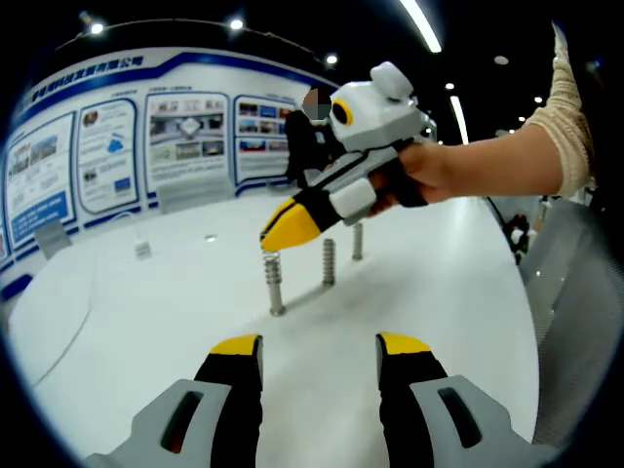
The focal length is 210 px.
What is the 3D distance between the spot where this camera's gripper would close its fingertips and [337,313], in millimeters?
87

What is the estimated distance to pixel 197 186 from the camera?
2.986 ft

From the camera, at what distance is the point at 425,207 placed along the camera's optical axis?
74.9 cm

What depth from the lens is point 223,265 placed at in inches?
11.92

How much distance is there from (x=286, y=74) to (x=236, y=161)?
4.878 ft

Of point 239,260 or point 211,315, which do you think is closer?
point 211,315

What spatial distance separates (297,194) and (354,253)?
6.22 inches

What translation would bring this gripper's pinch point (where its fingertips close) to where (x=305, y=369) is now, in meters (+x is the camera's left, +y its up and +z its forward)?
(0.011, -0.040, 0.020)

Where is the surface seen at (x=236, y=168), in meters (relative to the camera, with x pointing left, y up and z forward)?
(0.896, 0.807, 2.130)

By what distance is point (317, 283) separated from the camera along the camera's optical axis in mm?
256

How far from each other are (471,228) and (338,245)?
0.417m

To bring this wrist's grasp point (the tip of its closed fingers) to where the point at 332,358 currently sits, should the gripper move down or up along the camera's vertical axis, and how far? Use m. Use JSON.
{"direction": "down", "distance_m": 0.036}

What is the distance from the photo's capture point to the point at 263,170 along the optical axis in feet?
7.837

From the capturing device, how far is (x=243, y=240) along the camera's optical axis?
0.413 m

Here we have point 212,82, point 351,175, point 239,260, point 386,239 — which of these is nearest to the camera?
point 351,175

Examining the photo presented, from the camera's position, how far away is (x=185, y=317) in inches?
7.19

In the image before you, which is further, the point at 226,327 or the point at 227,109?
the point at 227,109

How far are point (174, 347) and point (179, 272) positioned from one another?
0.169 meters

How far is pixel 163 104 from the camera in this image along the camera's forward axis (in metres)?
1.288

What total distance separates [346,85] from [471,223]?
612 millimetres

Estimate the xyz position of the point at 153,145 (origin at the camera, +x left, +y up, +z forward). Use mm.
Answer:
(1544, 893, 1370)

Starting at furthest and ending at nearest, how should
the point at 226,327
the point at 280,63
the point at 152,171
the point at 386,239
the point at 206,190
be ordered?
1. the point at 280,63
2. the point at 152,171
3. the point at 206,190
4. the point at 386,239
5. the point at 226,327

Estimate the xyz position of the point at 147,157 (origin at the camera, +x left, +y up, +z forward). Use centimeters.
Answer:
(158.6, 77.5, 136.1)

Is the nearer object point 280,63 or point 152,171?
point 152,171

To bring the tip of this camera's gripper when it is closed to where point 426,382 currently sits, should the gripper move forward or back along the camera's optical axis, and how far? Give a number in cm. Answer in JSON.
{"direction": "back", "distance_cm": 6.0}

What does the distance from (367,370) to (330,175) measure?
173 millimetres

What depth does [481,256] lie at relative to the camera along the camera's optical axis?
29.6 centimetres
